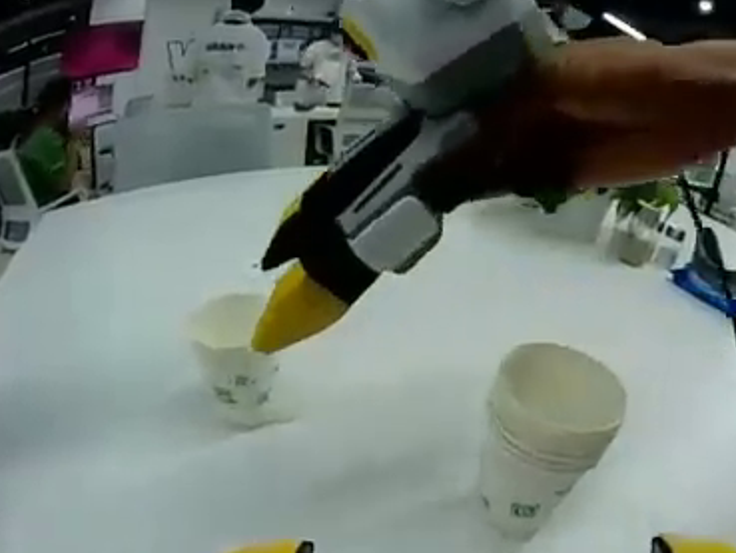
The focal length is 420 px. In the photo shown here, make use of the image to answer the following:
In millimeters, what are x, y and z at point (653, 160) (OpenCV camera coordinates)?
(123, -59, 155)

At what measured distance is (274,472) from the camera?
274 mm

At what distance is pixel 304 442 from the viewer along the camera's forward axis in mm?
301

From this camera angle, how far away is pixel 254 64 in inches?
82.73

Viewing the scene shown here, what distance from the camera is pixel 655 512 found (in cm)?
22.5

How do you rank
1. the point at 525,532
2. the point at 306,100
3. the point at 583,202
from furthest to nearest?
the point at 306,100, the point at 583,202, the point at 525,532

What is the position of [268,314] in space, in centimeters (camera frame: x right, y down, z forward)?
(-5.7, 1.9, 23.4)

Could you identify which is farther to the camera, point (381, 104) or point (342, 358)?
point (381, 104)

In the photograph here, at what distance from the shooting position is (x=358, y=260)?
0.20 metres

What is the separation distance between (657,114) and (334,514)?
0.29 meters

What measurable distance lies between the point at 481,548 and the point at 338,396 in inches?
6.85

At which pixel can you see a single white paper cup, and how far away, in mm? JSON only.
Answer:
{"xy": [240, 356], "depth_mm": 270}

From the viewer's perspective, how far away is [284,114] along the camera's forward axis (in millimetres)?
2673

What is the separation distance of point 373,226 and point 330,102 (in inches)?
141.20

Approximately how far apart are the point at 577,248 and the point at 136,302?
0.75 meters

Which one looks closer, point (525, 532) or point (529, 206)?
point (525, 532)

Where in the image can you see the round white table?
(90, 468)

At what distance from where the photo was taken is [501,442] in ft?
0.65

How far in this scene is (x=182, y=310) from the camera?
1.528 ft
